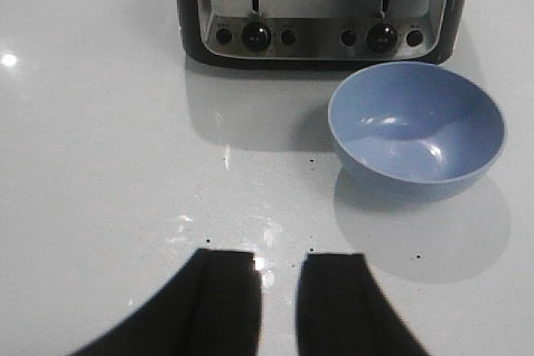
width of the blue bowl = 0.131 m
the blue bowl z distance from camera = 0.480 m
